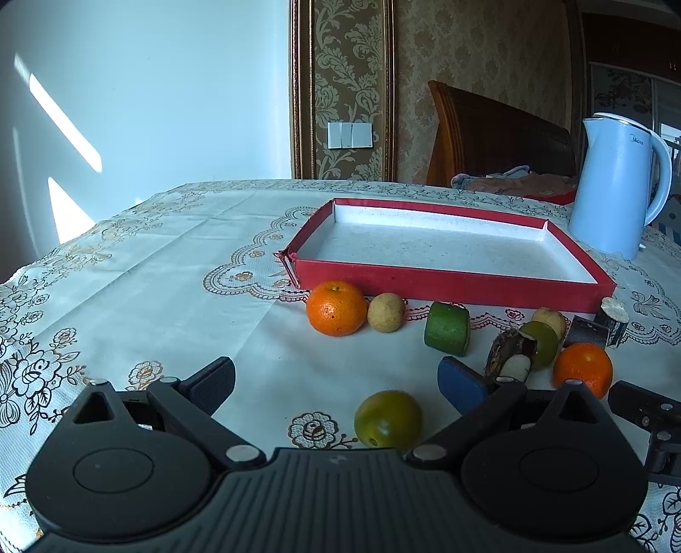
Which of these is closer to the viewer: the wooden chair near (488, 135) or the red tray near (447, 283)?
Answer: The closer one is the red tray.
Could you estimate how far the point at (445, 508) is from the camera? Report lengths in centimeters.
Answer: It's about 4.1 centimeters away.
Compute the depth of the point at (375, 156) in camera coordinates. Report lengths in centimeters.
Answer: Somewhere near 108.8 centimeters.
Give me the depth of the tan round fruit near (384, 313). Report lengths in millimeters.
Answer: 222 millimeters, roughly.
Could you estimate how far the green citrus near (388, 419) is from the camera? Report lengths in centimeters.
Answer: Maybe 13.4 centimeters.
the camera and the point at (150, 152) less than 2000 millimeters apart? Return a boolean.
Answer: true
